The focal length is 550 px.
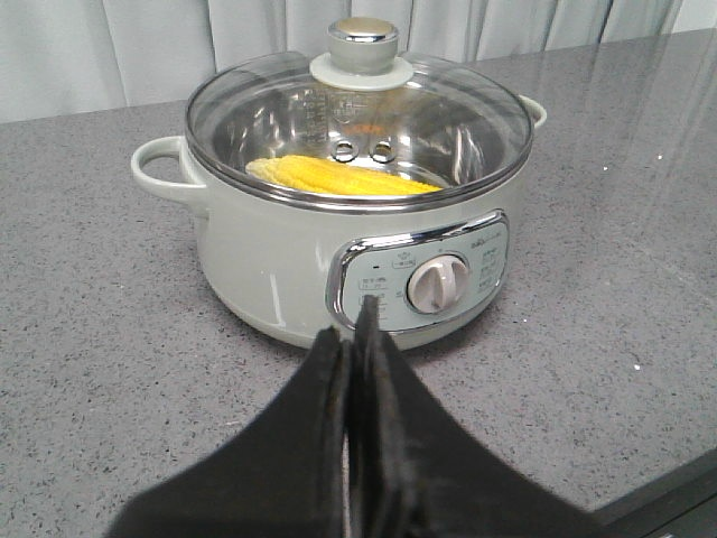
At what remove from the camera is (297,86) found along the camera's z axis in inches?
17.87

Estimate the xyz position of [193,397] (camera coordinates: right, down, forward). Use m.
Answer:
(-0.107, 0.099, 0.356)

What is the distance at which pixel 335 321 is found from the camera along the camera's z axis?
334 mm

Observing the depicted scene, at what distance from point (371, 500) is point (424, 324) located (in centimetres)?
26.3

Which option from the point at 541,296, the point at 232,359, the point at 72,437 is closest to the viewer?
the point at 72,437

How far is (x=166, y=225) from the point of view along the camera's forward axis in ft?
1.647

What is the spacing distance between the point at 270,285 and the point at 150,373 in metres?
0.110

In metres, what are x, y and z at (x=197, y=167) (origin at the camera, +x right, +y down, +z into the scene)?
(-0.098, -0.047, 0.335)

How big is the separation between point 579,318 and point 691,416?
0.097 m

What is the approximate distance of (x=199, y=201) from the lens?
0.337 m

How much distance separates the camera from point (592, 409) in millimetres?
358

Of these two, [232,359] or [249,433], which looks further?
[232,359]

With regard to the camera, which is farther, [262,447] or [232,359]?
[232,359]

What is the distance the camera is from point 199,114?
37.1cm

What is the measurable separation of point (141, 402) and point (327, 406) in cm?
30.5

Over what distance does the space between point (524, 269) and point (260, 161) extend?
0.237 m

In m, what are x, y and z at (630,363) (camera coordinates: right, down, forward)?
(0.190, 0.084, 0.389)

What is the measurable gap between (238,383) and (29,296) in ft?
0.623

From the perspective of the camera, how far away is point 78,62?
0.647 meters

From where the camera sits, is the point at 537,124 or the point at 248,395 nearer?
the point at 248,395

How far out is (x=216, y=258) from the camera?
1.186ft

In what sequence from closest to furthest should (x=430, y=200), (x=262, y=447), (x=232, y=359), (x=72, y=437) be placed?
(x=262, y=447) < (x=430, y=200) < (x=72, y=437) < (x=232, y=359)

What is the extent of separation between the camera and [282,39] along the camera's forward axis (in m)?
0.736
